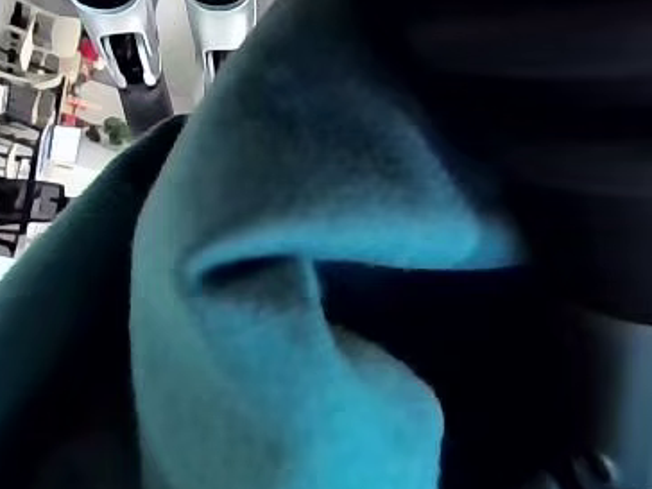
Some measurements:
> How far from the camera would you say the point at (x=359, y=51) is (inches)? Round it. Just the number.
3
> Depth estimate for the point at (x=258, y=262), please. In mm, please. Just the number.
64
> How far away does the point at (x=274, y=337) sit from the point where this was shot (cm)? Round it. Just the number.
6
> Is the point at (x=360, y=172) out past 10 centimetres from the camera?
no
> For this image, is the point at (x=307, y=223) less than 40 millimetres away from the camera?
no
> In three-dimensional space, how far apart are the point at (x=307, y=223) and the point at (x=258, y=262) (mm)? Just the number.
8
